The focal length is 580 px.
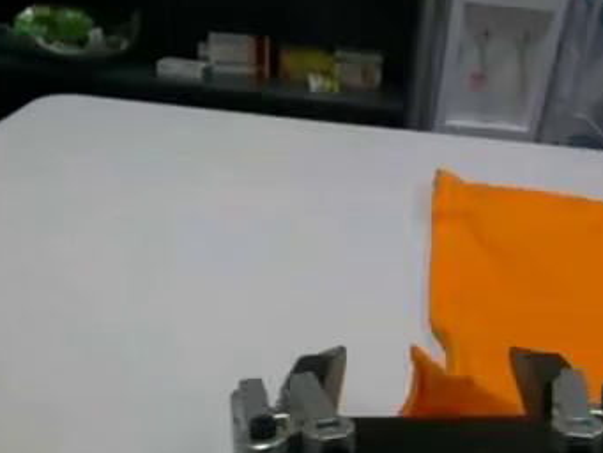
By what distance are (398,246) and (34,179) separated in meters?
0.272

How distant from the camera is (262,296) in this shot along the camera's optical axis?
350 millimetres

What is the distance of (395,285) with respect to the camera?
0.359 m

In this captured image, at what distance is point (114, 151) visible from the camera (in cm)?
50.8

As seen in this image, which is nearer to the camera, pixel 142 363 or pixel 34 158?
pixel 142 363

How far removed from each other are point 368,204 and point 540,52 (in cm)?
123.3

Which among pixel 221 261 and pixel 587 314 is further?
pixel 221 261

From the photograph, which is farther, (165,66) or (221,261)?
(165,66)

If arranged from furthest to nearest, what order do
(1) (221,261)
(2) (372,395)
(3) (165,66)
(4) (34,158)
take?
(3) (165,66) → (4) (34,158) → (1) (221,261) → (2) (372,395)

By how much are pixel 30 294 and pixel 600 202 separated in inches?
16.20

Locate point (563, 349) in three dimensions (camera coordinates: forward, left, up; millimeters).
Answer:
(304, -145, -69)

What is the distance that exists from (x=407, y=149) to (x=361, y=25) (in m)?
1.378

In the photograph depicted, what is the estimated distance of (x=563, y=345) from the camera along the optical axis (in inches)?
12.09

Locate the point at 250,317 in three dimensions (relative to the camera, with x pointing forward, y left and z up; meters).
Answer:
(0.332, 0.027, -0.050)

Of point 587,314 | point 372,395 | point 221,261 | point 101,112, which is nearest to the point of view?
point 372,395

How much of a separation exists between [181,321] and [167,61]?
1544 millimetres

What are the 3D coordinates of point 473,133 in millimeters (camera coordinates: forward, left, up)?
(1563, -477, 258)

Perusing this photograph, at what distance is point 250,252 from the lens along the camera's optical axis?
0.388m

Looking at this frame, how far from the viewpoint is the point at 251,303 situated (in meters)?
0.343

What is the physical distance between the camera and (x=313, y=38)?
6.020 ft

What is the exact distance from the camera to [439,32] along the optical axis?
4.946 feet

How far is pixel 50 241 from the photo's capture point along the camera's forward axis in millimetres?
394

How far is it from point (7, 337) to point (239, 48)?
5.143ft
